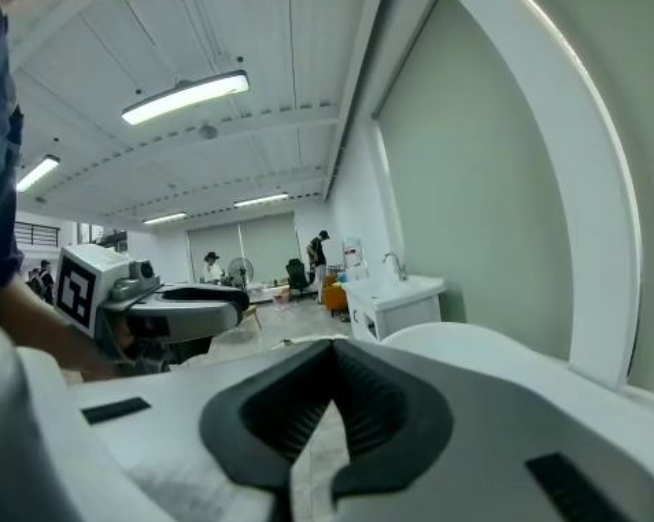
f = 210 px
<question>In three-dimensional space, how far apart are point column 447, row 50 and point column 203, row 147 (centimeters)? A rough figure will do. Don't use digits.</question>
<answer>Two hundred ninety-four centimetres</answer>
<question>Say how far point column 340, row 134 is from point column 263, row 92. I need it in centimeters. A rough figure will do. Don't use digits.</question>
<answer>One hundred thirteen centimetres</answer>
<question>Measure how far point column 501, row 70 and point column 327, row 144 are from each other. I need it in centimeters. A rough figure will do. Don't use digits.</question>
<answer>Two hundred eighty-two centimetres</answer>
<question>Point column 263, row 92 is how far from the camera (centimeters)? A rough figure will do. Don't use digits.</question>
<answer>One hundred sixty-six centimetres</answer>
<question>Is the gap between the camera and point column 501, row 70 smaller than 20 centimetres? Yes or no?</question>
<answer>No</answer>
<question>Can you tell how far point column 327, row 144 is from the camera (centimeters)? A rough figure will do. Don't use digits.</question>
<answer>Three hundred centimetres</answer>
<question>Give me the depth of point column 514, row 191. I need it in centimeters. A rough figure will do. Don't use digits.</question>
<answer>Sixty-nine centimetres</answer>
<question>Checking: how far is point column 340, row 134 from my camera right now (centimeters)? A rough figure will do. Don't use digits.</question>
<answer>Two hundred forty-two centimetres</answer>
